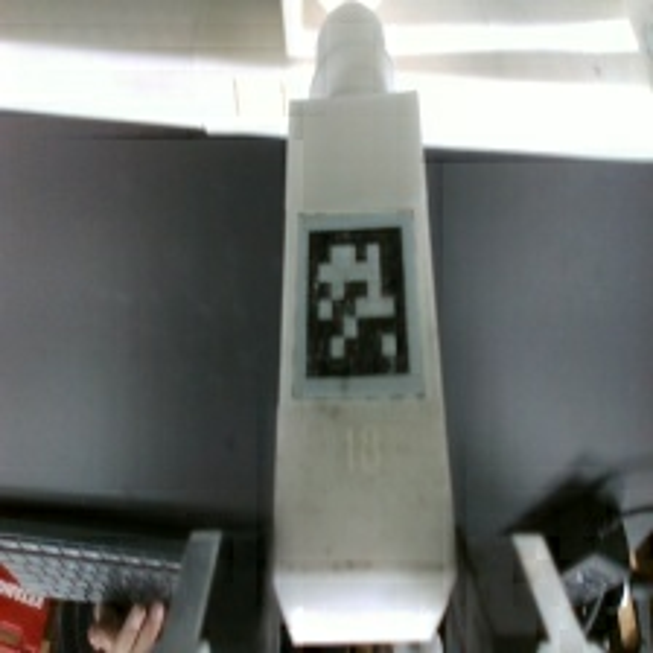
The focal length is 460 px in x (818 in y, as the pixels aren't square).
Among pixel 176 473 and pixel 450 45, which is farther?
pixel 176 473

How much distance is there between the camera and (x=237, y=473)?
427 millimetres

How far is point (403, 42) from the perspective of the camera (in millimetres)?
181

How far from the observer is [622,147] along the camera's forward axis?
197mm

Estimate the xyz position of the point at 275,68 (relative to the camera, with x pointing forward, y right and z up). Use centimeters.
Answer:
(18.9, -2.3, 5.8)

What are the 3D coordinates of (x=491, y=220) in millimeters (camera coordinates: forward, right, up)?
(264, 92, 33)

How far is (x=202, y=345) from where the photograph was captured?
0.34 metres

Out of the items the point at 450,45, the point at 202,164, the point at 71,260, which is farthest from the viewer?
the point at 71,260

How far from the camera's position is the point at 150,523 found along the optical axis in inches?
19.36

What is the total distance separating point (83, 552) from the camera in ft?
1.58

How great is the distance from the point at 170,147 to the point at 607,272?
10.21 inches

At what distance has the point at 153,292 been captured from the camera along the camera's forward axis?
0.31 meters

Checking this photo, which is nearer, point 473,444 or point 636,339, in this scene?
point 636,339

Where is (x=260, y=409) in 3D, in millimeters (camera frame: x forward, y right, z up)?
(373, -57, -40)

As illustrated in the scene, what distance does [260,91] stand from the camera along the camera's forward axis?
194mm

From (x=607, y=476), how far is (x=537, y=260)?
7.54 inches

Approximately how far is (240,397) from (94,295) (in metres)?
0.11

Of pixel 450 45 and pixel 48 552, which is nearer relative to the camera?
pixel 450 45

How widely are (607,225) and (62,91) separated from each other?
0.921 feet

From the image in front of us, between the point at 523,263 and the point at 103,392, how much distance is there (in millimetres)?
316

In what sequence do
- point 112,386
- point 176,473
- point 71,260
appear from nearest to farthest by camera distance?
point 71,260, point 112,386, point 176,473

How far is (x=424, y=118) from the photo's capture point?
0.638 feet

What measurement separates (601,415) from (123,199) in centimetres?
34.8
